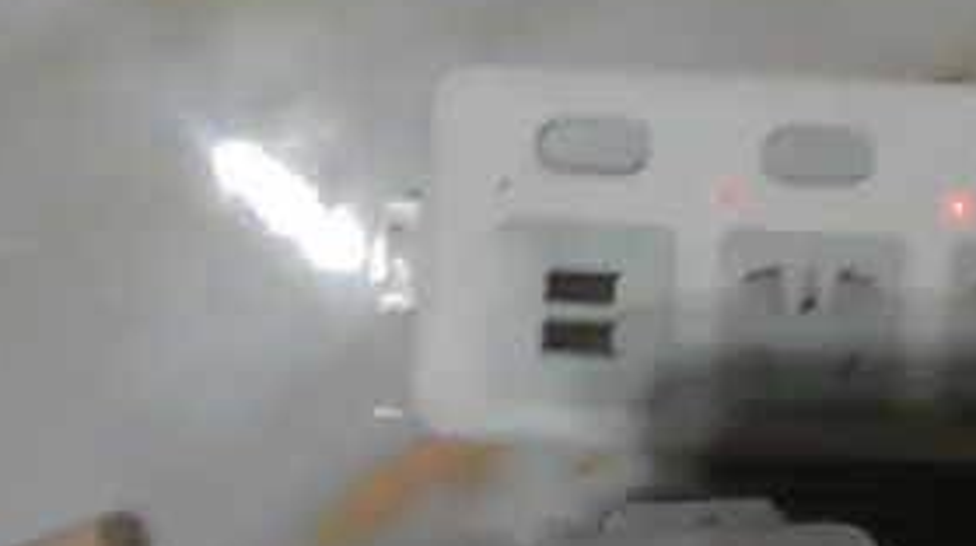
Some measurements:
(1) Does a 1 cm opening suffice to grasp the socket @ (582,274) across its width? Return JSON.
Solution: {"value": false}
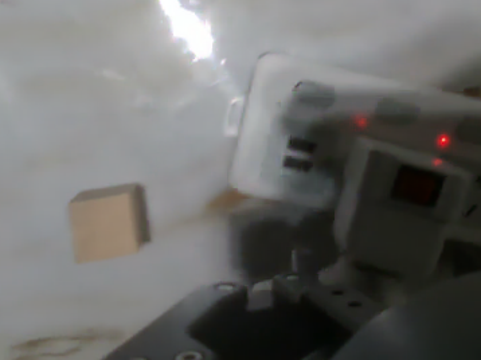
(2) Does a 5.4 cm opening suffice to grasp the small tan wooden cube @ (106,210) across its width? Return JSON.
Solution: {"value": true}
